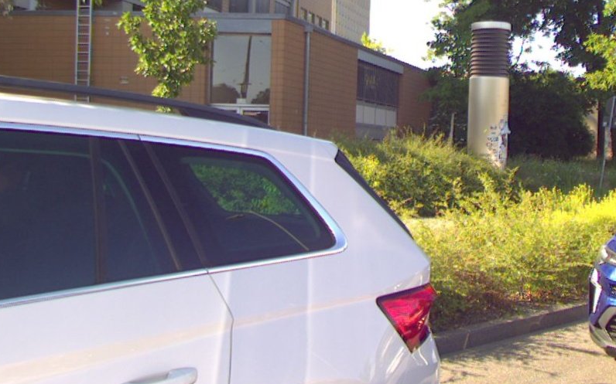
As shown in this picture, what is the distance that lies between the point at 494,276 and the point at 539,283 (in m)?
0.76

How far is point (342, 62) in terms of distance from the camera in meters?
27.0

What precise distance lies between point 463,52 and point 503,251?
1536 centimetres

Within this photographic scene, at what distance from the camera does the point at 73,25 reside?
80.3 feet

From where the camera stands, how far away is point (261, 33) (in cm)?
2368

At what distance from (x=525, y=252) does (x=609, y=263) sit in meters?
2.26

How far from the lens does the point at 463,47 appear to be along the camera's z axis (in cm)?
2179

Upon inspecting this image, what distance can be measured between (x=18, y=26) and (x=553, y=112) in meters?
27.9

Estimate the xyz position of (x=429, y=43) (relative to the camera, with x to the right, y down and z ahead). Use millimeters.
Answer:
(3619, -4235, 22396)

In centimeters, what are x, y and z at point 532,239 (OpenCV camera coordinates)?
(230, 46, 781)

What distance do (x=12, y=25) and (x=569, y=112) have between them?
92.9ft

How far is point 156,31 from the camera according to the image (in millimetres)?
17162

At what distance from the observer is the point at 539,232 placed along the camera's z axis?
8.10m

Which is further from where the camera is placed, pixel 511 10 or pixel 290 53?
pixel 511 10

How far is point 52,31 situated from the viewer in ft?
80.9

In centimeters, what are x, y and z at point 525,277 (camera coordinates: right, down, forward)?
(216, 81, 757)

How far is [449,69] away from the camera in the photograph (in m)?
21.9

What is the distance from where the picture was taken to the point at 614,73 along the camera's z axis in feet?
37.9

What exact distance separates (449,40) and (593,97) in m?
10.8
